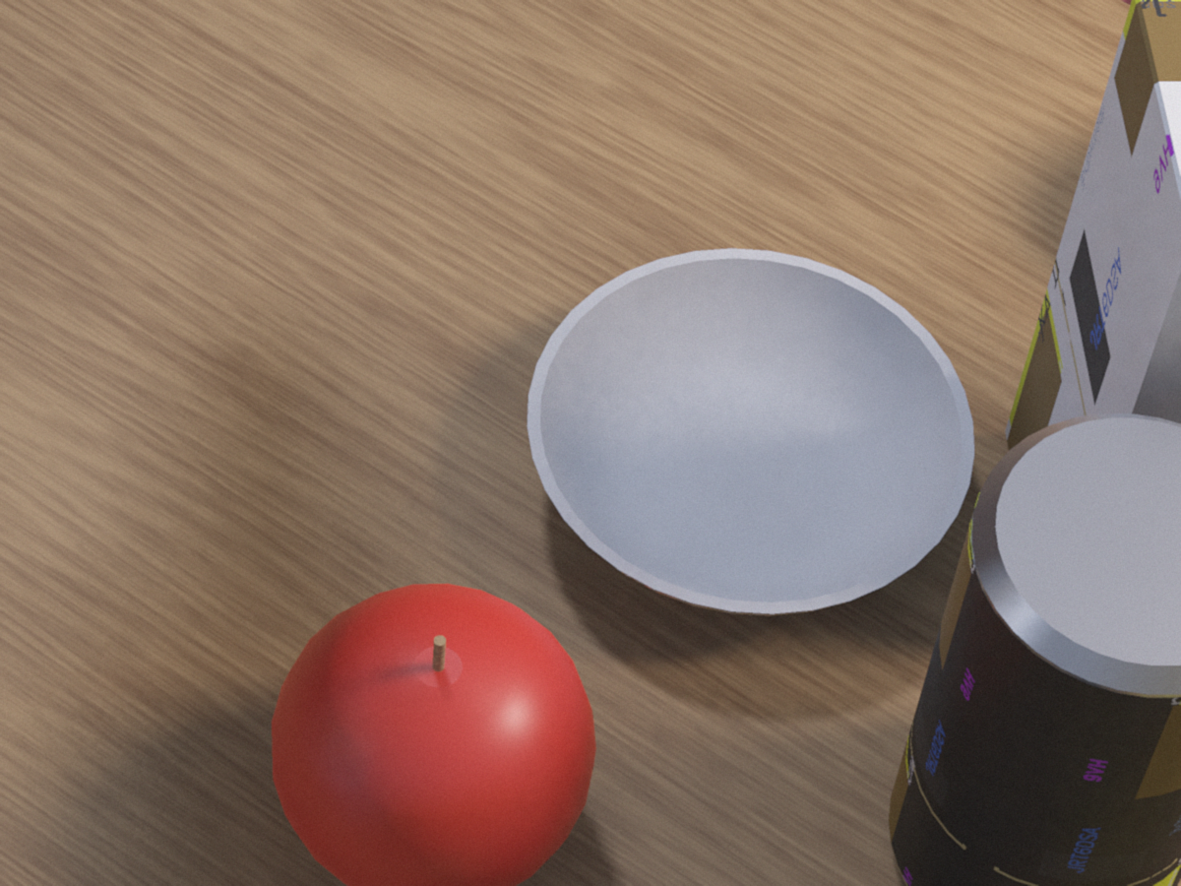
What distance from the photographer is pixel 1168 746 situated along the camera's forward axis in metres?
0.64

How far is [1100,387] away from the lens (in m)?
0.71

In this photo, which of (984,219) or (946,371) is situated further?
(984,219)

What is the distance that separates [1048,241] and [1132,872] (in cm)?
21.0

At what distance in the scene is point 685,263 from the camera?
798 mm

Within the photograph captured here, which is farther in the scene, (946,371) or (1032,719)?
(946,371)

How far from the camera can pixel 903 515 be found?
775 millimetres

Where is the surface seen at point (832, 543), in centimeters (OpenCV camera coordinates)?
(5.7, 2.4, 77.7)

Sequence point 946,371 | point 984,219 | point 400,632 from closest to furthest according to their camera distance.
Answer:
1. point 400,632
2. point 946,371
3. point 984,219

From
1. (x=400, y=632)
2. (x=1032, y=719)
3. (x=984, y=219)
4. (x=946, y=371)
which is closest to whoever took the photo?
(x=1032, y=719)

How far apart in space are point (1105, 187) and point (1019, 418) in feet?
0.32

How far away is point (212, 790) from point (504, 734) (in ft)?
0.29

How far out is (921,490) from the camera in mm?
776

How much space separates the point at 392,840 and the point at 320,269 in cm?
19.2

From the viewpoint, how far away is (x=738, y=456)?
31.13 inches

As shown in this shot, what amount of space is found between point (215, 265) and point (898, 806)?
22.4 cm

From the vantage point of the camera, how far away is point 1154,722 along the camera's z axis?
0.63m

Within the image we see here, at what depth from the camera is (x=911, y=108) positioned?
86.5cm

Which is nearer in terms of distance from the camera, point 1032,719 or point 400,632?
point 1032,719

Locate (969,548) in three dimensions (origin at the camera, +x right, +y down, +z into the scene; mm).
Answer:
(74, 21, 644)

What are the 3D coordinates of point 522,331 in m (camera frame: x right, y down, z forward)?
(-0.017, -0.028, 0.813)

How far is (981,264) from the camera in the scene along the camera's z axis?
32.91 inches

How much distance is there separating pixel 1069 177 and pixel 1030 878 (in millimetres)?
233
